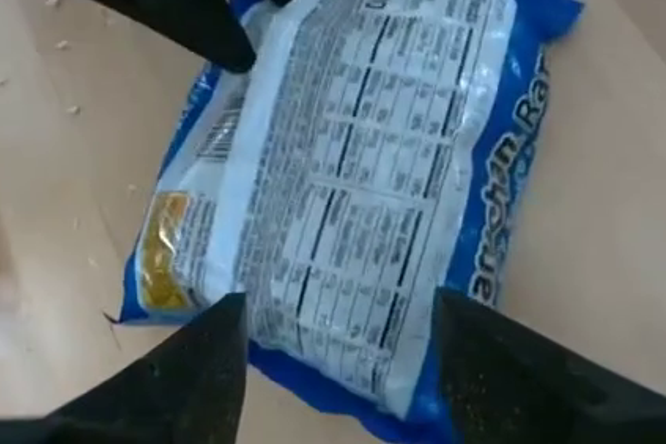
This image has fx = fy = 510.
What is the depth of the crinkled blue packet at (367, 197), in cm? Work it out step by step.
True size: about 11.2 cm
Edges: (172, 146), (507, 234)
Apparent size = sqrt((507 - 172)^2 + (234 - 146)^2) = 346 px
Depth = focal length * true size / apparent size = 510 * 11.2 / 346 = 16.5 cm
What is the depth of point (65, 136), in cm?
21.6
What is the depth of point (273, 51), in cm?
16.4
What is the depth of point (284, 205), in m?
0.15
